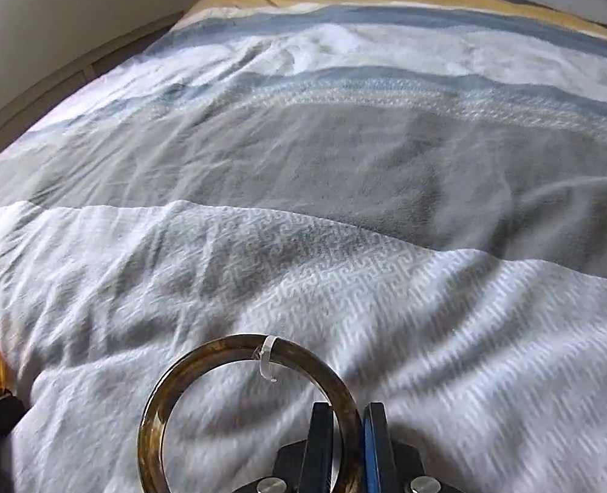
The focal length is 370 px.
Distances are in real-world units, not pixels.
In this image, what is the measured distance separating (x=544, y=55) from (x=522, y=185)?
1.276 ft

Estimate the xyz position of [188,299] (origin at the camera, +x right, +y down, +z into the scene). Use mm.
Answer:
(-54, 23, 168)

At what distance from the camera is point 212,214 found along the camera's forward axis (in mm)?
202

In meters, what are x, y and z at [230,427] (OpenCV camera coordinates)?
(-0.028, 0.064, 0.123)

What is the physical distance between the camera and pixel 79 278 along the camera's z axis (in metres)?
0.199

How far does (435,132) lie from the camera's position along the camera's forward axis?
244mm

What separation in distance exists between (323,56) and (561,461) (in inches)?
19.35

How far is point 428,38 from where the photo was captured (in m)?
0.491

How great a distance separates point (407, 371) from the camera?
125mm

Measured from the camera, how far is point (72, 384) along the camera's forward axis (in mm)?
144

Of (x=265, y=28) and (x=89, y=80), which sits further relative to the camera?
(x=89, y=80)

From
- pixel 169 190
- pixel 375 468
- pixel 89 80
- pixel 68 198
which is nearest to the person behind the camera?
pixel 375 468

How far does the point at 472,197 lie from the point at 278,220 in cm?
10.2

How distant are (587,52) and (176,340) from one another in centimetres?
72.4

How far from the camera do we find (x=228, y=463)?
11.3cm

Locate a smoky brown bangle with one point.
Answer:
[194,383]

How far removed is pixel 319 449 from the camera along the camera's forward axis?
88mm

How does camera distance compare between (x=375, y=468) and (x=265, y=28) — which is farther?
(x=265, y=28)
